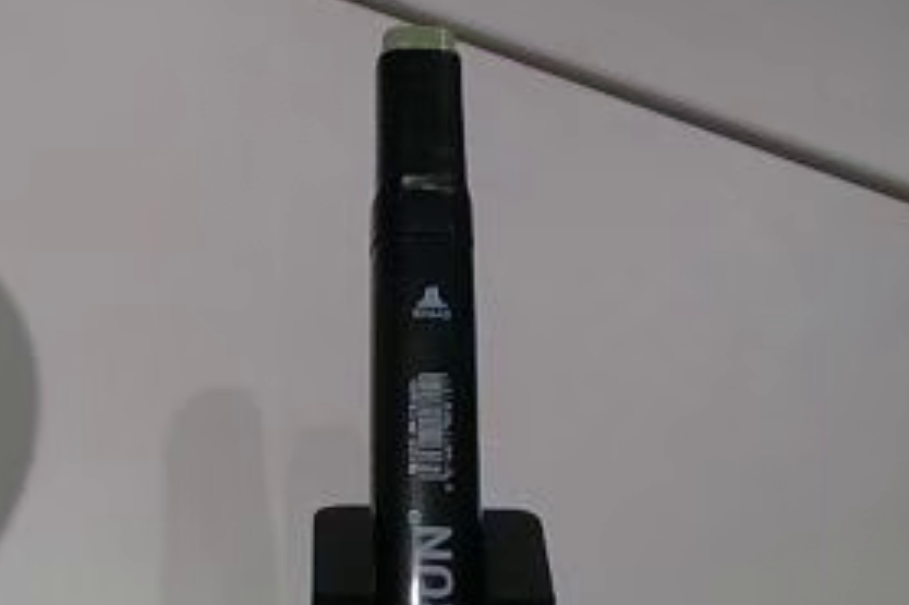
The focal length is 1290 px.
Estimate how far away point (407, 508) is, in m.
0.156
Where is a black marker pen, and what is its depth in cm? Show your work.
Pixel: (426, 469)
Edges: (372, 404), (474, 403)
Apparent size = sqrt((474 - 372)^2 + (404 - 403)^2) = 102 px
True size: about 1.3 cm
Depth = focal length * true size / apparent size = 1290 * 1.3 / 102 = 16.4 cm
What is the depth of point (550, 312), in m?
0.260
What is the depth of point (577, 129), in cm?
28.6
